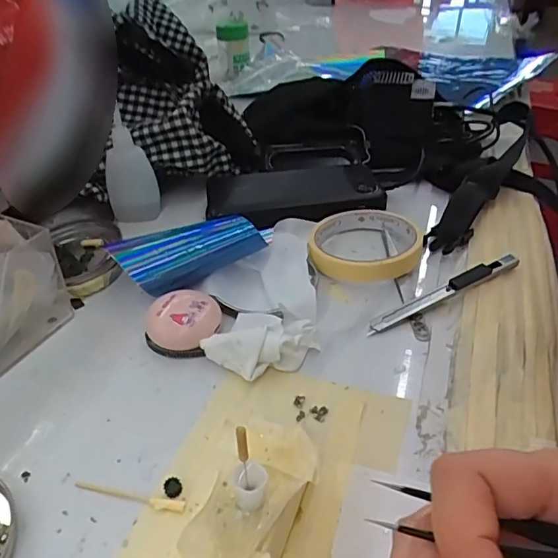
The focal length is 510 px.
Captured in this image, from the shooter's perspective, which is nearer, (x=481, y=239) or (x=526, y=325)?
(x=526, y=325)

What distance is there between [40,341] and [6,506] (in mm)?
126

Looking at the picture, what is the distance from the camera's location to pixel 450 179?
0.500 meters

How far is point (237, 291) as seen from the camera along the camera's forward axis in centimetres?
38.4

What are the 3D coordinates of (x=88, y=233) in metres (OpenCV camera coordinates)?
(-0.157, -0.037, 0.421)

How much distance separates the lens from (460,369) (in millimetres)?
315

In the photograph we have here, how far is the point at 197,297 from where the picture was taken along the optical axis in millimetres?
345

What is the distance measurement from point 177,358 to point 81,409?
6.4cm

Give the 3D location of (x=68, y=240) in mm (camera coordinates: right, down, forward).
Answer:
(-172, -32, 421)

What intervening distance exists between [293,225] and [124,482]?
0.812 feet

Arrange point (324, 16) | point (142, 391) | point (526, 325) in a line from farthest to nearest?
1. point (324, 16)
2. point (526, 325)
3. point (142, 391)

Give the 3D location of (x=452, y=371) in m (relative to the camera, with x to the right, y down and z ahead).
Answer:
(0.107, 0.057, 0.315)

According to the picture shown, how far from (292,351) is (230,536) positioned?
125 mm

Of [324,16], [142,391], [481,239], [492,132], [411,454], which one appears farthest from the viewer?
[324,16]

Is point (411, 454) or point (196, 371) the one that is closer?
point (411, 454)

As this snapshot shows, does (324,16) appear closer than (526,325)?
No

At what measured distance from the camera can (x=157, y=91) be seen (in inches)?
19.60

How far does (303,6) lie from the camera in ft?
4.751

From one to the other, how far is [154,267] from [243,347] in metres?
0.091

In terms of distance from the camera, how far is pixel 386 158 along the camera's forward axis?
0.541 meters

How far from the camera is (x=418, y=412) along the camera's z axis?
11.57 inches

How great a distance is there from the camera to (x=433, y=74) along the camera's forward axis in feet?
2.682

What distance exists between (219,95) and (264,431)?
14.37 inches
